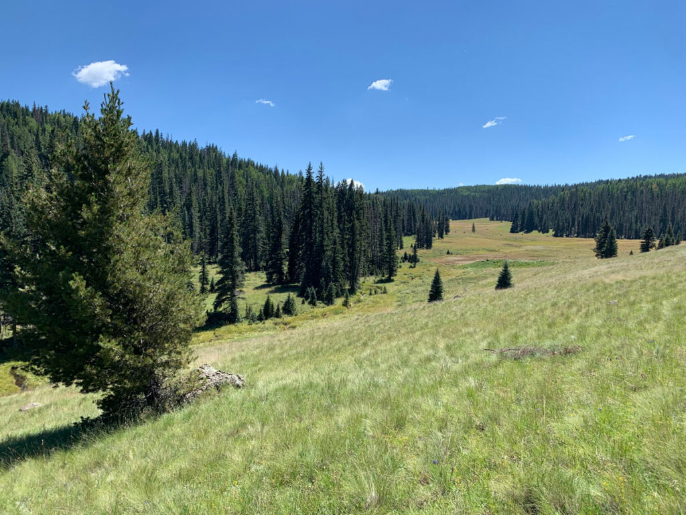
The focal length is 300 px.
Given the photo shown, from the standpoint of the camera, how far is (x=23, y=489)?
16.8ft

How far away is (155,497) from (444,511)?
11.8ft

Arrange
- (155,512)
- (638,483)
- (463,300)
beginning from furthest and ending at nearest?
(463,300)
(155,512)
(638,483)

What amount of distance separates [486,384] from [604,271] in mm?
30552

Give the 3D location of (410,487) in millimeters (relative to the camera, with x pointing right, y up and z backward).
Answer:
(730, -2462, -3268)

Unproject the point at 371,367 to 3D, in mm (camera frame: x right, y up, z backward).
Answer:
(936, -3600, -10008)

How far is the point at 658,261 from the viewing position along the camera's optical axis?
27.0 metres

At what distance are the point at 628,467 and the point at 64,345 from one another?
37.1 ft

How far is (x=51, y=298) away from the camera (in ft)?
26.6

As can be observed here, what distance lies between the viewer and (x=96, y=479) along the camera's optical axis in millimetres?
4898

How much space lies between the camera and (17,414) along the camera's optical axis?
15023 millimetres

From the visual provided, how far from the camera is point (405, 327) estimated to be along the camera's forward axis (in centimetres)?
1831

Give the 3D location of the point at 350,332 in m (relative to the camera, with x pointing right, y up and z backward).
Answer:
(0.51, -4.98, -20.31)

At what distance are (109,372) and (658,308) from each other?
55.7ft

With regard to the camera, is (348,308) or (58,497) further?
(348,308)

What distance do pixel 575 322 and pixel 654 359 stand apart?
5.60 m

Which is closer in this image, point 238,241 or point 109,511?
point 109,511

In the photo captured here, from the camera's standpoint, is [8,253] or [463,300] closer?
[8,253]

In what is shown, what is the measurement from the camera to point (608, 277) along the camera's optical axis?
71.2ft

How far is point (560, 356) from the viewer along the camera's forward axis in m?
7.08

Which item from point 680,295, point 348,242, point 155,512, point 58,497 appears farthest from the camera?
point 348,242

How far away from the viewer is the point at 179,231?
9734mm

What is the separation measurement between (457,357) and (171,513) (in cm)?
757
